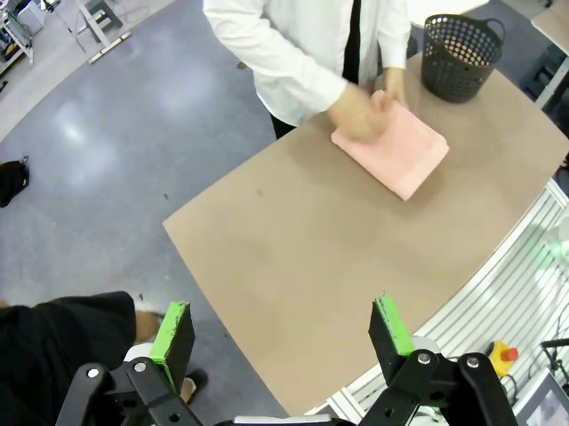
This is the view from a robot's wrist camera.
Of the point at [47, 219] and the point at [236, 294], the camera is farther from the point at [47, 219].
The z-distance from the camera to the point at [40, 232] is 190.8 cm.
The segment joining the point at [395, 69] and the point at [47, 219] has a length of 239.2 cm.
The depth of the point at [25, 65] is 275.0 cm.
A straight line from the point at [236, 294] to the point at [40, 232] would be 205.8 cm long.
